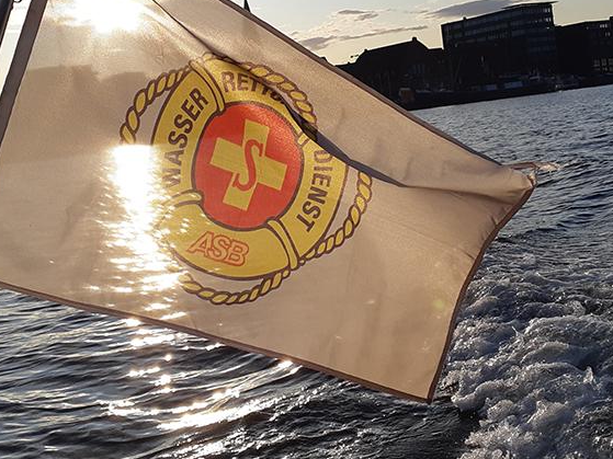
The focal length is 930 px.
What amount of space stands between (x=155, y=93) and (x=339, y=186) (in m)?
0.61

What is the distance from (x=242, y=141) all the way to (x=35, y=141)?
595 mm

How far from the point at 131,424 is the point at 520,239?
26.4 ft

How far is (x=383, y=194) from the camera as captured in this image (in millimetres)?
2732

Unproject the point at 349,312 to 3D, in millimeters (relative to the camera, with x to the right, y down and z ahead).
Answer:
(124, 243, 2770)

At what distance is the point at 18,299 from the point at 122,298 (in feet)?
43.7

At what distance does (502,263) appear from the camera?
12118mm

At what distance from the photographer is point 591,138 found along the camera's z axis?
3304 centimetres

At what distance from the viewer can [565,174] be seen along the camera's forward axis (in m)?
22.3

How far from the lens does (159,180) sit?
267cm

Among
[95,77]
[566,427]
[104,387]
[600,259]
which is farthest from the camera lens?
[600,259]

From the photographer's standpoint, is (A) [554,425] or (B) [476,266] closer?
(B) [476,266]

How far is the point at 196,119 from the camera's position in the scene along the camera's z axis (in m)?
2.66

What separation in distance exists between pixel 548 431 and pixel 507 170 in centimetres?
378

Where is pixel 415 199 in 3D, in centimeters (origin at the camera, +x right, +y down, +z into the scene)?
(31, -9, 273)

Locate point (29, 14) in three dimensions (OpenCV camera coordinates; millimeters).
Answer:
(-731, -566, 2388)

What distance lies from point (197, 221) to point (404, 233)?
0.61m

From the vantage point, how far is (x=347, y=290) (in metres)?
2.77

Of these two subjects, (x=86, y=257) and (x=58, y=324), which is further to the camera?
(x=58, y=324)

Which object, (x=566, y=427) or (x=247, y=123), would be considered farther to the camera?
(x=566, y=427)

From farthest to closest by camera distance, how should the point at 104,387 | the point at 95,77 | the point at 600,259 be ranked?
the point at 600,259 > the point at 104,387 > the point at 95,77

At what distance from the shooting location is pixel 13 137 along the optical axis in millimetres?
2427

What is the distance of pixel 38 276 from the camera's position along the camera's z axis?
2.63 m
